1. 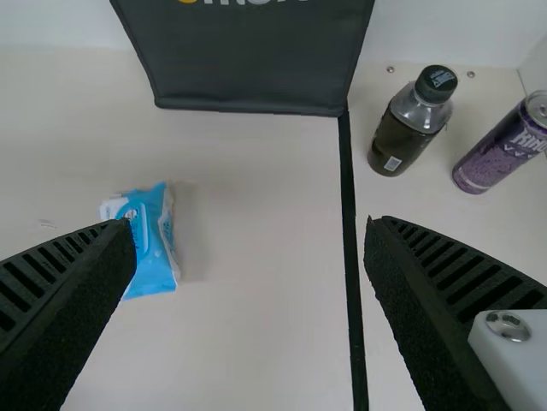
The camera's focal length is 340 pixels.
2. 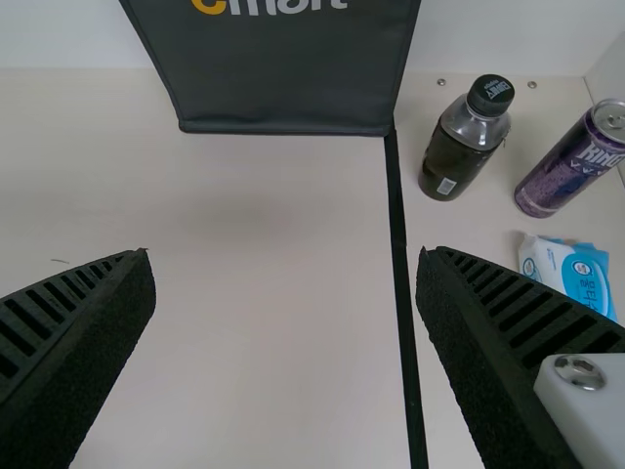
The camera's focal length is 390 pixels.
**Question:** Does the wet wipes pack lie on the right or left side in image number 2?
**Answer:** right

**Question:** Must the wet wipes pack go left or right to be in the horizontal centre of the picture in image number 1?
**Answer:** right

